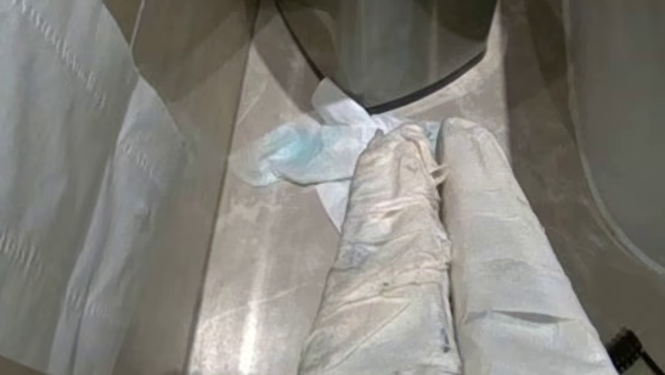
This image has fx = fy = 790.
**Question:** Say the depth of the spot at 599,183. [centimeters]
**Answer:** 75.6 centimeters

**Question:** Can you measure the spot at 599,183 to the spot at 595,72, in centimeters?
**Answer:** 10.8 centimeters

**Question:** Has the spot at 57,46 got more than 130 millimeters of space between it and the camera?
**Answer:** yes

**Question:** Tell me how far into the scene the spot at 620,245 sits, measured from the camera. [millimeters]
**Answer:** 746 millimeters

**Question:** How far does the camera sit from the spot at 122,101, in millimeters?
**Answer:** 257 millimeters

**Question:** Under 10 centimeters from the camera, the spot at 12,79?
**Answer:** no

